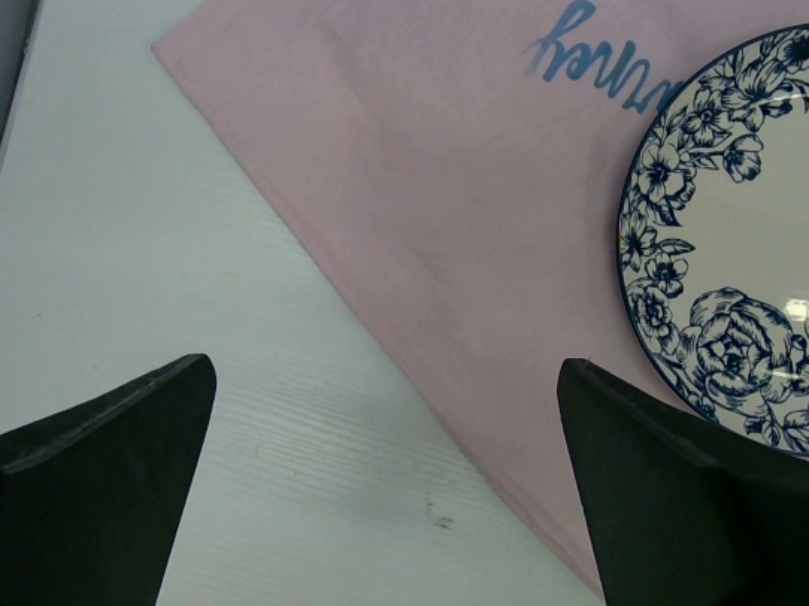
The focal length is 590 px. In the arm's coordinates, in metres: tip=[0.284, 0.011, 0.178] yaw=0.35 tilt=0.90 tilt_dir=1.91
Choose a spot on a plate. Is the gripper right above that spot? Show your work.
Plate: at (772, 233)
Spot straight below the gripper: (393, 337)
Error right in the image ≈ 0.197 m
Error up in the image ≈ 0.056 m
Image right, in the arm's axes = (cos(yaw), sin(yaw)) = (cos(0.35), sin(0.35)) = (0.939, 0.343)
Image up, in the arm's axes = (-sin(yaw), cos(yaw)) = (-0.343, 0.939)
Move = error right × image right + error up × image up = 0.197 × (0.939, 0.343) + 0.056 × (-0.343, 0.939) = (0.166, 0.120) m
Goal = tip + move = (0.284, 0.011) + (0.166, 0.120) = (0.450, 0.131) m
Distance to move = √(0.166² + 0.120²) = 0.205 m
Lined up (within 0.02 m)? 0.205 ≥ 0.02, so no
